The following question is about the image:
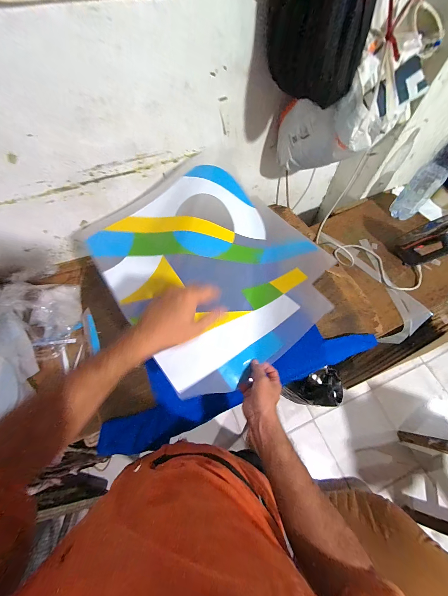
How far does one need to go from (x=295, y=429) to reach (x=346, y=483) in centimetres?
32.9

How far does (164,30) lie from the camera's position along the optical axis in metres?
0.48

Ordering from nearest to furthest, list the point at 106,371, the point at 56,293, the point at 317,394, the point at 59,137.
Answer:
1. the point at 106,371
2. the point at 59,137
3. the point at 56,293
4. the point at 317,394

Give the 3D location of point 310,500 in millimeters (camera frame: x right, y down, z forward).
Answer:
(129, 304, 347)

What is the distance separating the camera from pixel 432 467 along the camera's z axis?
3.972 feet

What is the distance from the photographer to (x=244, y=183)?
2.843 feet

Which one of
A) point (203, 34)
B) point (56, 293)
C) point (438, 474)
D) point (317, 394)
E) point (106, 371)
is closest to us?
point (106, 371)

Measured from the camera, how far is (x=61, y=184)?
643mm

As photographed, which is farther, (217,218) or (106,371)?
(217,218)

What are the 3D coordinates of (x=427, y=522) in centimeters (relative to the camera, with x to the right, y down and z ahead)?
(97.4, 107.6, 111.1)

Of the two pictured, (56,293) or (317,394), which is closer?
(56,293)

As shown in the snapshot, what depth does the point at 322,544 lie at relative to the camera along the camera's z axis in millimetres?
314

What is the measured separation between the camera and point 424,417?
4.435 feet

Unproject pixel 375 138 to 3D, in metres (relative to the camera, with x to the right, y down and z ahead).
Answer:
(0.358, -0.377, 0.547)

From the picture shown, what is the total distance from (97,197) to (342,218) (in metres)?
0.87

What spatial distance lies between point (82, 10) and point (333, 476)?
1.83 m

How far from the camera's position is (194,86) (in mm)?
576

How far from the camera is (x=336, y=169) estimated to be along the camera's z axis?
3.322ft

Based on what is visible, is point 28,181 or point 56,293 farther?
point 56,293

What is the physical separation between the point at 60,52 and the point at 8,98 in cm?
13.9

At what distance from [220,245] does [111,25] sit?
18.28 inches

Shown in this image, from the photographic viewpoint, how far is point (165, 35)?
0.48m

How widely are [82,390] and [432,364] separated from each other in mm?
1878
